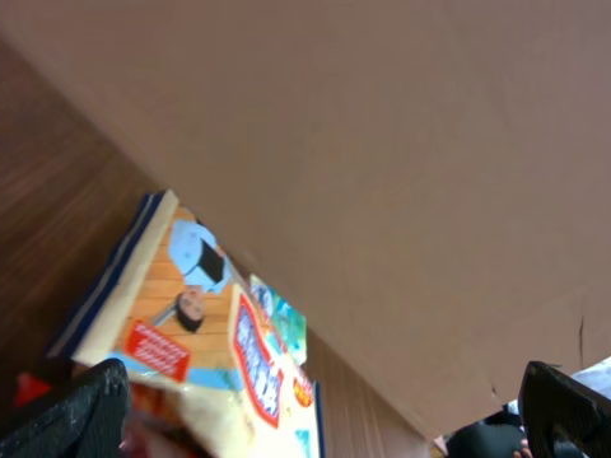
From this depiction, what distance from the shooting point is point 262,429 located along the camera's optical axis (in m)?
0.22

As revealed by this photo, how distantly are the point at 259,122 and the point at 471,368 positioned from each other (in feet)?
1.24

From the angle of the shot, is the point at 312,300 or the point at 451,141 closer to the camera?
the point at 451,141

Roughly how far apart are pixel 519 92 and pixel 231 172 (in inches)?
9.65

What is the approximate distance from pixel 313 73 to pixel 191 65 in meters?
0.09

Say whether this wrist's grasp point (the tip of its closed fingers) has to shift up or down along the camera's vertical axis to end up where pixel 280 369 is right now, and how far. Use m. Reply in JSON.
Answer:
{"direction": "down", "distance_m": 0.056}

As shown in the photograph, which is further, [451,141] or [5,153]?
[451,141]

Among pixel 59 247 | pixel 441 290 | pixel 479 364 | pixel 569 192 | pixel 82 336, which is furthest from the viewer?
pixel 479 364

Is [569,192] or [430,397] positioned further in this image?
[430,397]

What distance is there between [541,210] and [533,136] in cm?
7.7

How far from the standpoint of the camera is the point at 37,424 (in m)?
0.07

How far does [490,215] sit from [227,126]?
0.25 metres

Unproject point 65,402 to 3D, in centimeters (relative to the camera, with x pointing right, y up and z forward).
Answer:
(-4.2, -3.1, 7.4)

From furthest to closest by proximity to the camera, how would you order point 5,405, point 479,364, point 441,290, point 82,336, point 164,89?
point 479,364, point 441,290, point 164,89, point 5,405, point 82,336

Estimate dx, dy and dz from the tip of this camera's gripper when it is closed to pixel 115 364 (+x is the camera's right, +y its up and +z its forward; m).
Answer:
(-0.046, 0.005, -0.003)

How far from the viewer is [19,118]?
0.910 feet

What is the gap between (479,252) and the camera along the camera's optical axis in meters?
0.40

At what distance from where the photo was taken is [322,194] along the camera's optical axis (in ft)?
1.20

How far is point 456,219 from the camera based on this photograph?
37.9cm

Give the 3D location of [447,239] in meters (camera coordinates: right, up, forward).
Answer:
(0.137, -0.010, 0.390)

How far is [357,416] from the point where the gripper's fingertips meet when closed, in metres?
0.38

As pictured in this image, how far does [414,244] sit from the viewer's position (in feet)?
1.29

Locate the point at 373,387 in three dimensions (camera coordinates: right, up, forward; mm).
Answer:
(84, -194, 501)

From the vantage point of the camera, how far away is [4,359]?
0.19 m

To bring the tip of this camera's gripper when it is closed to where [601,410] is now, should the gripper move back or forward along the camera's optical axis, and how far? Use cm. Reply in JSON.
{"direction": "back", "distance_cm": 2.8}

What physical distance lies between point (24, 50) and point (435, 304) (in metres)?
0.42

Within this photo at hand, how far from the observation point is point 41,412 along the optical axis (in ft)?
0.23
